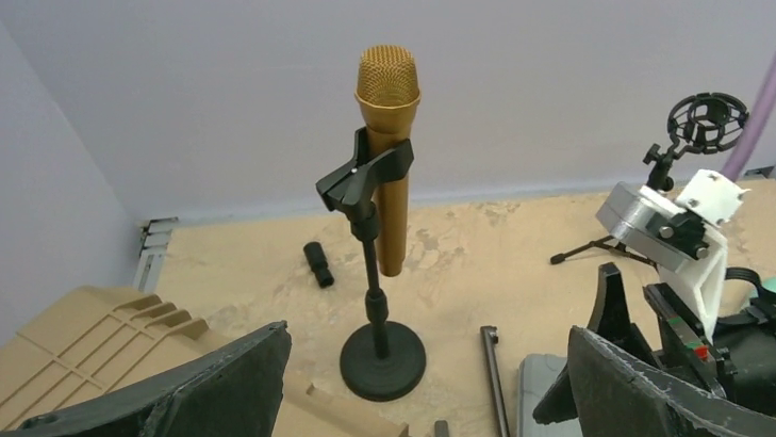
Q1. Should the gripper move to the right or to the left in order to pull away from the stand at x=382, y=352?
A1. Right

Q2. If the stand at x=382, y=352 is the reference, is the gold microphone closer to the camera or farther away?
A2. Closer

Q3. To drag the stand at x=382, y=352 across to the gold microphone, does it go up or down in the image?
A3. Up

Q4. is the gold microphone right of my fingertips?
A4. Nope

